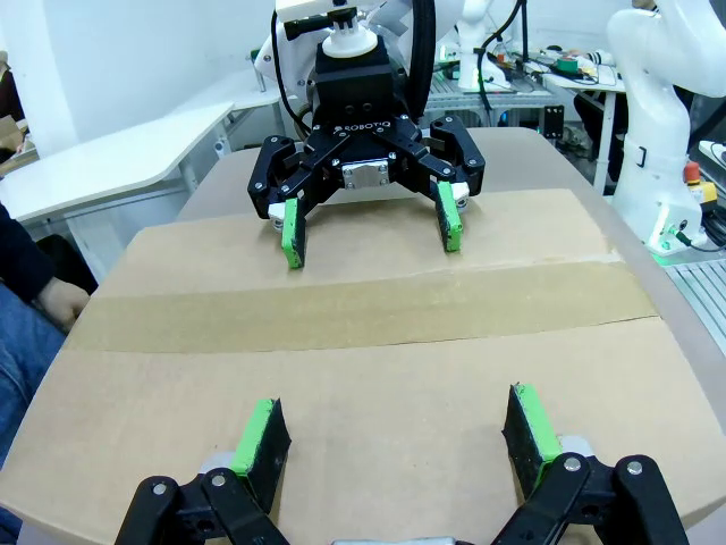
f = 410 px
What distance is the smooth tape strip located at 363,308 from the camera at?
About 20.7 cm.
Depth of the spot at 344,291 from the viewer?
Roughly 21.8 cm from the viewpoint.
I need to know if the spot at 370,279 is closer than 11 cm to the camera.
no
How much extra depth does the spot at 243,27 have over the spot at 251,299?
Approximately 223.8 cm.
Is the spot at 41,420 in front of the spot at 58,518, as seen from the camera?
no
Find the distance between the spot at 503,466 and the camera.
12.9 cm.
